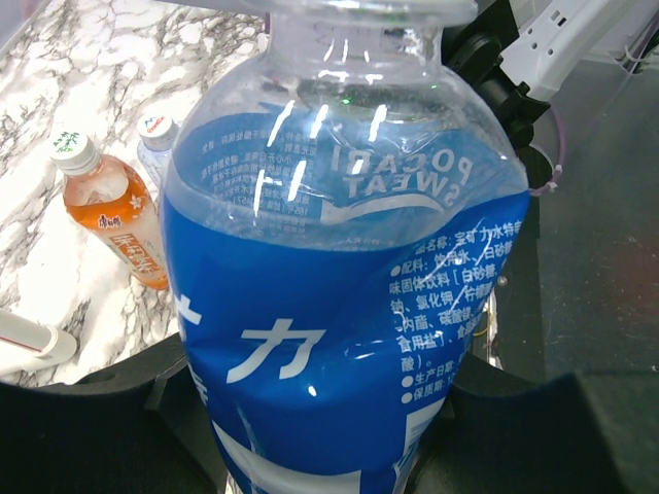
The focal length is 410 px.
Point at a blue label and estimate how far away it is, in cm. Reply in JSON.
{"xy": [331, 309], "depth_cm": 6.5}
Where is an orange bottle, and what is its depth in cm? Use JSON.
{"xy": [106, 195], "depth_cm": 32.7}
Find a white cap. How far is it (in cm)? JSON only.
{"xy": [157, 129], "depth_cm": 35.4}
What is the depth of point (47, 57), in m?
0.653
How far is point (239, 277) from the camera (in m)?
0.063
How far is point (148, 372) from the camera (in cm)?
8.2
